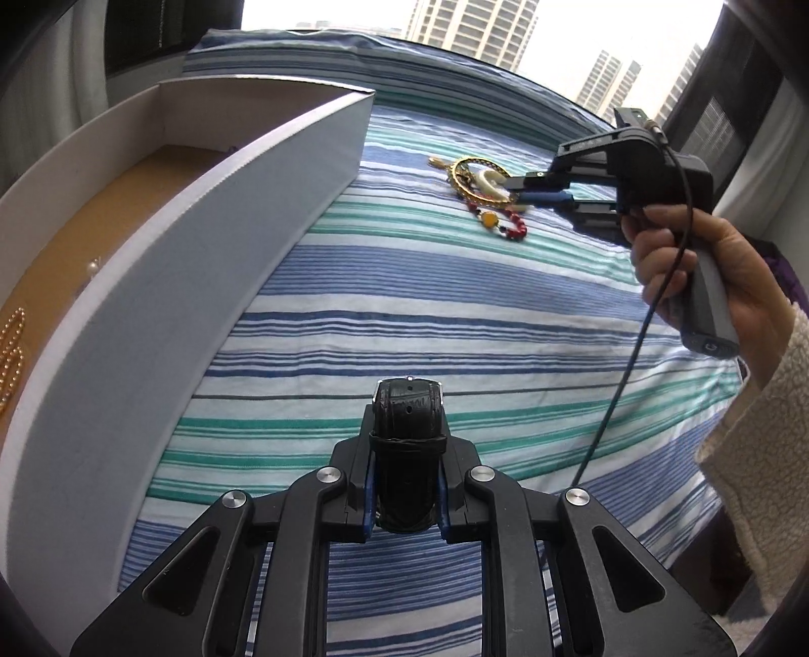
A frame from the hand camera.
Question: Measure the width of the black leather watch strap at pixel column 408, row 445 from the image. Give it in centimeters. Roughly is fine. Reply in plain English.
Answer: The breadth of the black leather watch strap at pixel column 408, row 445 is about 2 centimeters.

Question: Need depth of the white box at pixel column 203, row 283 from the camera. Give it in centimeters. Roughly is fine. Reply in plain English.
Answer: The distance between the lens and the white box at pixel column 203, row 283 is 13 centimeters.

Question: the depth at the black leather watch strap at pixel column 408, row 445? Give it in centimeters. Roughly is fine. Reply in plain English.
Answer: The black leather watch strap at pixel column 408, row 445 lies at roughly 8 centimeters from the camera.

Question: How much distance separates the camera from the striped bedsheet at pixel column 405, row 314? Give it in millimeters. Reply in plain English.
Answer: The camera sees the striped bedsheet at pixel column 405, row 314 at a depth of 222 millimeters.

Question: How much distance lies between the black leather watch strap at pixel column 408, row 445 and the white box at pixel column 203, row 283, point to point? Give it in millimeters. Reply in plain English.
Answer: The estimated distance from the white box at pixel column 203, row 283 to the black leather watch strap at pixel column 408, row 445 is 127 millimeters.

